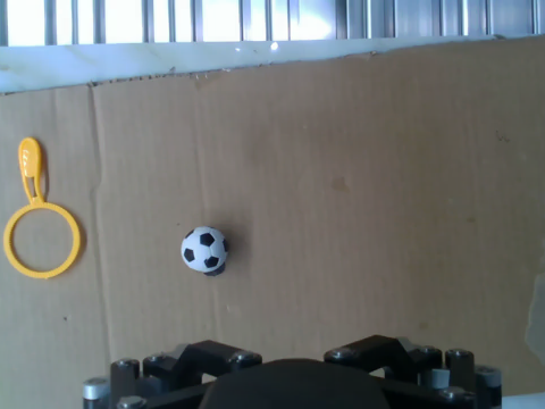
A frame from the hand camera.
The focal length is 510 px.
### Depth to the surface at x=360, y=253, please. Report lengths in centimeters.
41.3 cm

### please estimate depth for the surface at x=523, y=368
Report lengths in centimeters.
40.7 cm

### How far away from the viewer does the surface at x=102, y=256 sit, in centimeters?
42.3 cm

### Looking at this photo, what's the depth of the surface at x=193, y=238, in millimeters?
384 mm

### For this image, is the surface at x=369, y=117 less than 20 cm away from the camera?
nope

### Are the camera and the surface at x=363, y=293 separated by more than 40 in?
nope

